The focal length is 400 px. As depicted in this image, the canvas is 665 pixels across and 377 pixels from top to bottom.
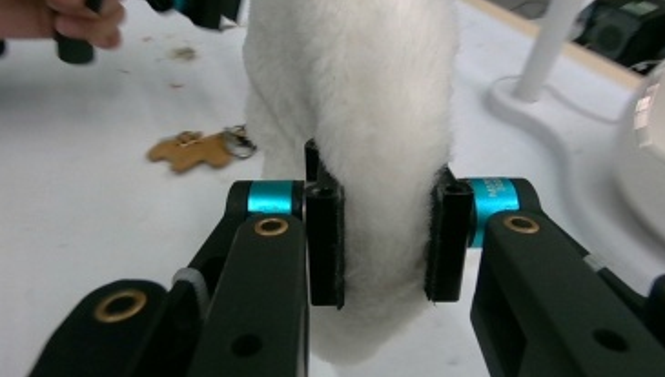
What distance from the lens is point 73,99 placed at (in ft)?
1.05

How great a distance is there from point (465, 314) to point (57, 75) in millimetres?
374

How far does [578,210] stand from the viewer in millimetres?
239

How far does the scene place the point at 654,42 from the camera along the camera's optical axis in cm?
130.2

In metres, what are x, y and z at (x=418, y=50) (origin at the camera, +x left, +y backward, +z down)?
(-0.020, -0.093, -0.033)

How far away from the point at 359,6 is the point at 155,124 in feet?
0.83

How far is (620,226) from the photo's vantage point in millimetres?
227

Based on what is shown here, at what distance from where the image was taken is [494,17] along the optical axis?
45.8cm

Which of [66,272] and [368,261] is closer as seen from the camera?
[368,261]

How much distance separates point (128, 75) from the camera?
1.136ft

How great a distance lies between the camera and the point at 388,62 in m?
0.09

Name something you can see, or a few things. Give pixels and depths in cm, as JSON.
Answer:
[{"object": "fur", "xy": [358, 79], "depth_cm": 9.2}]

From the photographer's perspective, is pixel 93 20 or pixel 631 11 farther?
pixel 631 11

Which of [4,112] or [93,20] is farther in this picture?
[4,112]

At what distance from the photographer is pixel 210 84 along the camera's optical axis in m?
0.34

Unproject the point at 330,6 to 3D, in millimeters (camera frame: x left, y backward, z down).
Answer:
(0, -92, -42)

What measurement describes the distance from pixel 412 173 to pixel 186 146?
0.23 meters

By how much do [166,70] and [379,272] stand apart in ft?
1.07
